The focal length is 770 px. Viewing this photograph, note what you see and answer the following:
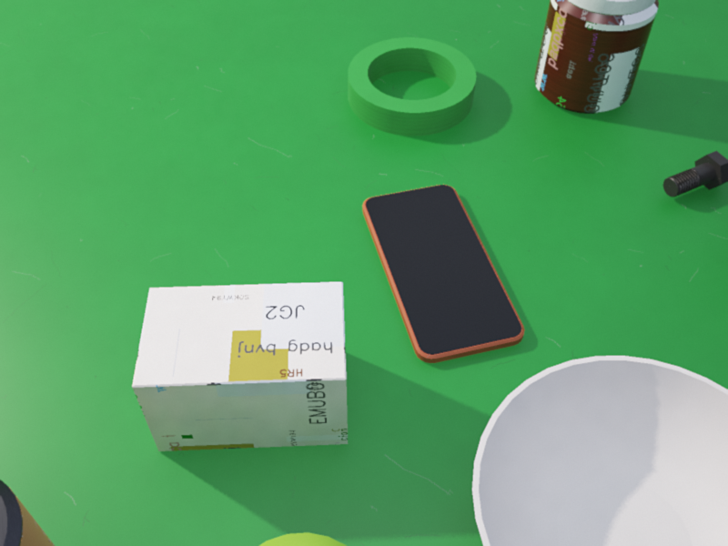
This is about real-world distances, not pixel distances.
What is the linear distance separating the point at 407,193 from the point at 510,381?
0.173 metres

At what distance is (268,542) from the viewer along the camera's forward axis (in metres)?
0.352

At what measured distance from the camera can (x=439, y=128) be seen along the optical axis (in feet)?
2.090

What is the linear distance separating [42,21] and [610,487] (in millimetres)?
664

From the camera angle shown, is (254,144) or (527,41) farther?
(527,41)

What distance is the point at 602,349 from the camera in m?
0.496

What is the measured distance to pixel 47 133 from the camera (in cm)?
63.8

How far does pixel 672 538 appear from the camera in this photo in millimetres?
411

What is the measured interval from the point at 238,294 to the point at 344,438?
0.103m

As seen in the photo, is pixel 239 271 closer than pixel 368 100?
Yes

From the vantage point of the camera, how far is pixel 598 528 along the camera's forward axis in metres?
0.415

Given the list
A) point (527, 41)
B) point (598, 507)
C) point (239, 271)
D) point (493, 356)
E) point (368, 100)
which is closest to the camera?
point (598, 507)

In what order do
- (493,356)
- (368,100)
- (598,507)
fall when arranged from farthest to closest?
1. (368,100)
2. (493,356)
3. (598,507)

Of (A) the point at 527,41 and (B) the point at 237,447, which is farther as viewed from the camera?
(A) the point at 527,41

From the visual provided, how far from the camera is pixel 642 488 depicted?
0.430m

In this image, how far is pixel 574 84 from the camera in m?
0.633

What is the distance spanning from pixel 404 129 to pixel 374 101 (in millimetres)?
34

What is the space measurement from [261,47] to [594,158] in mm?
323

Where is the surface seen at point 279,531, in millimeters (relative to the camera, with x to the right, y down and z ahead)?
(-46, 141, 417)

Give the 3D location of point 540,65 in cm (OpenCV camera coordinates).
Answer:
(15.1, -17.8, 65.8)

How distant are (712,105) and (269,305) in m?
0.458

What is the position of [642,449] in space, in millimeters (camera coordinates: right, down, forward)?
(159, 101, 438)

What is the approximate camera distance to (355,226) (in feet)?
1.866
